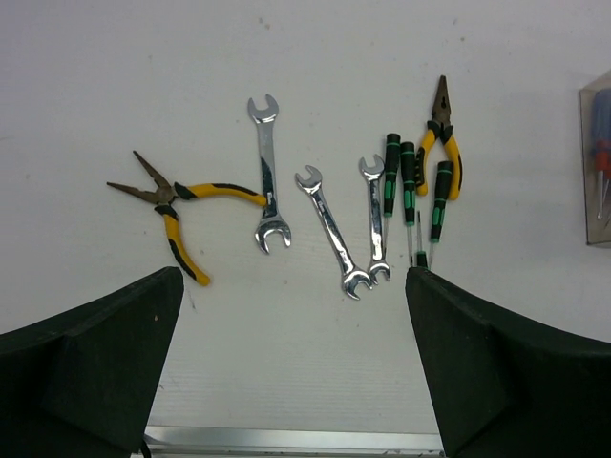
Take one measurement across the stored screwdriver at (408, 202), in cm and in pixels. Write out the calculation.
True size ≈ 12.2 cm
Edges: (408, 142), (408, 247)
Apparent size = 247 - 142 = 105 px
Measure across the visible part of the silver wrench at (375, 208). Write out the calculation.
True size ≈ 12.0 cm
Edges: (372, 167), (381, 271)
Apparent size = sqrt((381 - 372)^2 + (271 - 167)^2) = 104 px
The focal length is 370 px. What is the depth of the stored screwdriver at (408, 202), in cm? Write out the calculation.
Depth = focal length * true size / apparent size = 370 * 12.2 / 105 = 43.0 cm
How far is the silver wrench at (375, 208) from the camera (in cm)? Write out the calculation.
Depth = focal length * true size / apparent size = 370 * 12.0 / 104 = 42.7 cm
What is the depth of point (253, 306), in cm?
38.3
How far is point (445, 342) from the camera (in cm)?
10.8
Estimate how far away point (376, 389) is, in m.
0.39
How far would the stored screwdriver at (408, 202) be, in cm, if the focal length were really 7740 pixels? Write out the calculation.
Depth = focal length * true size / apparent size = 7740 * 12.2 / 105 = 899.3 cm
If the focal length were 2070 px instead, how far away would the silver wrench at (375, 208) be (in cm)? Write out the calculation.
Depth = focal length * true size / apparent size = 2070 * 12.0 / 104 = 238.8 cm
